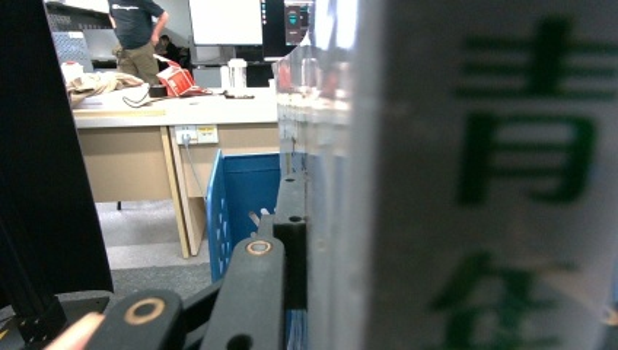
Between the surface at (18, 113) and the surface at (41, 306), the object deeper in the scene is the surface at (41, 306).
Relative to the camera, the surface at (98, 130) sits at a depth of 4 ft.
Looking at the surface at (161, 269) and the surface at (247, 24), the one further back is the surface at (247, 24).
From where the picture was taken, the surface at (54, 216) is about 3 ft away.
